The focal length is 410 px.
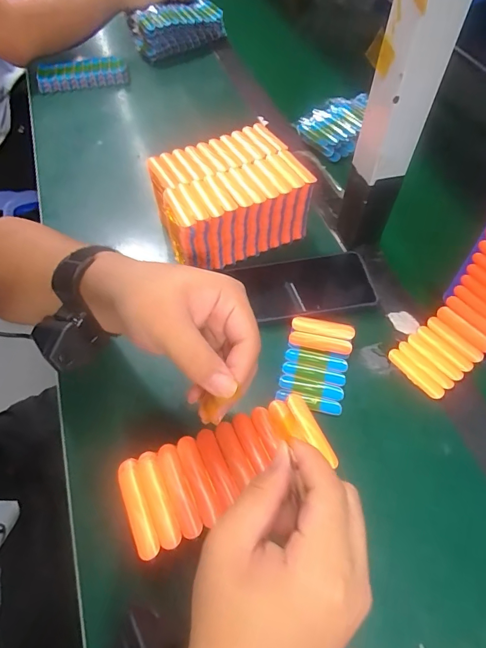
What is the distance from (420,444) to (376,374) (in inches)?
3.03

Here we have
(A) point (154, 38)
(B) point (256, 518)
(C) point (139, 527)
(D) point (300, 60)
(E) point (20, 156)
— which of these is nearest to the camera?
(B) point (256, 518)

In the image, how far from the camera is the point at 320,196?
1.859ft

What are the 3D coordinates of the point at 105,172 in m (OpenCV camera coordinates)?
(-0.205, -0.226, 0.617)

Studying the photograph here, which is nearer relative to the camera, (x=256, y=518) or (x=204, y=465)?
(x=256, y=518)

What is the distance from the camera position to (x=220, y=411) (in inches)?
10.17

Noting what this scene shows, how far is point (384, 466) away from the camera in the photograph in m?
0.365

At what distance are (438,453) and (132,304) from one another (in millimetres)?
295

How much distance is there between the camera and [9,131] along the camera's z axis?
2.921 ft

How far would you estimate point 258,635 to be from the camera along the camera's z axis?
0.585 ft

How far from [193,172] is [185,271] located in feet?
0.733

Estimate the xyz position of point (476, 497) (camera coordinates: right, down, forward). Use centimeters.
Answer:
(19.8, 14.7, 35.1)

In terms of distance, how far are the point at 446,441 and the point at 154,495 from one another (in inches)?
10.22

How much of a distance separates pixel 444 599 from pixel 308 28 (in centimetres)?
122.7

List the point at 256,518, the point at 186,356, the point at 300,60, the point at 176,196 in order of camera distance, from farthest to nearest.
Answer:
1. the point at 300,60
2. the point at 176,196
3. the point at 186,356
4. the point at 256,518

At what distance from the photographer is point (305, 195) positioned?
0.456 m

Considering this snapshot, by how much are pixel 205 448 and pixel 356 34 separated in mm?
1101

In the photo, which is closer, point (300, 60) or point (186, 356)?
point (186, 356)

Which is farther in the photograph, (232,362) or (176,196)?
(176,196)

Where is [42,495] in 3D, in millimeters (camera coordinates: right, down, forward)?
(-232, 198, 478)

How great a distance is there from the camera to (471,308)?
416 millimetres

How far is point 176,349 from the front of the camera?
0.247 m

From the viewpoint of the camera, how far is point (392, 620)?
304mm
